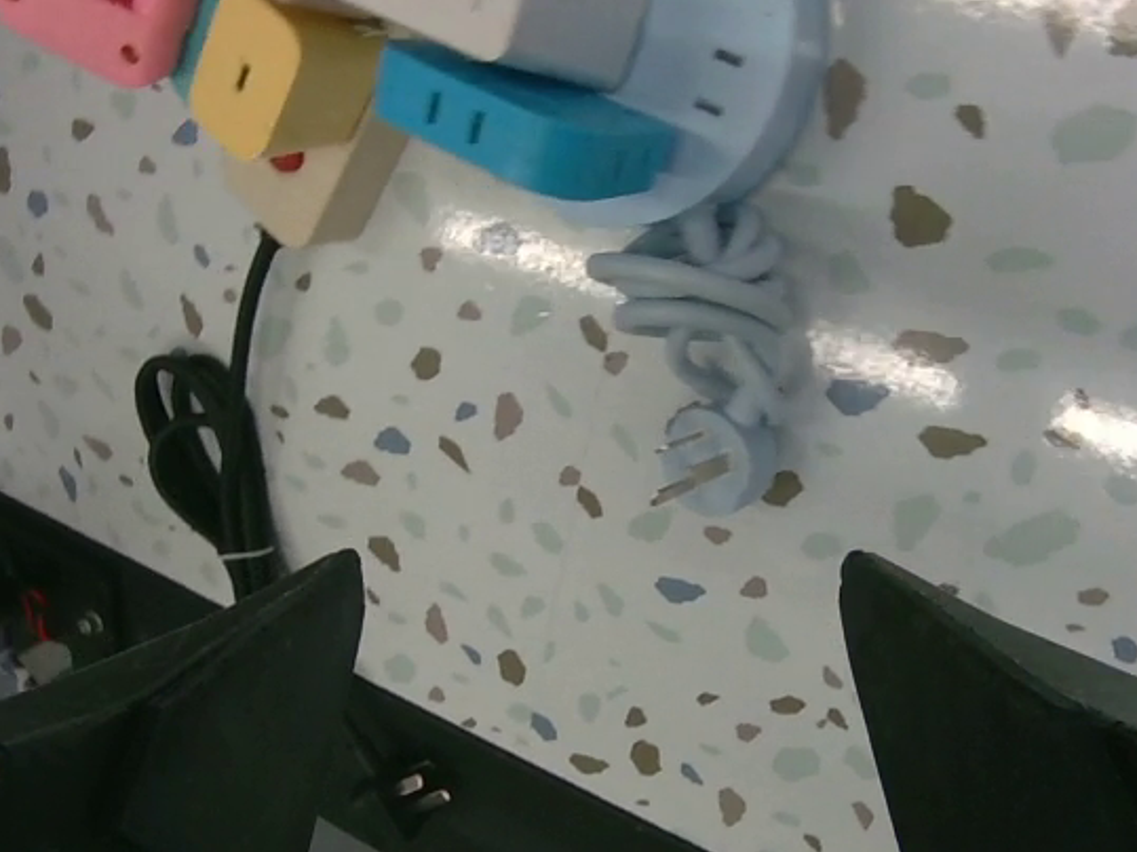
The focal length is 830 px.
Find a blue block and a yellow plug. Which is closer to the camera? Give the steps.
Blue block: pixel (551, 138), depth ≈ 18.0 cm
Yellow plug: pixel (283, 85), depth ≈ 22.2 cm
Comparison: 18.0 < 22.2
Closer to the camera: blue block
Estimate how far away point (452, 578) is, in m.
0.366
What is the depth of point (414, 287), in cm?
31.7
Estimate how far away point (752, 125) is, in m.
0.213
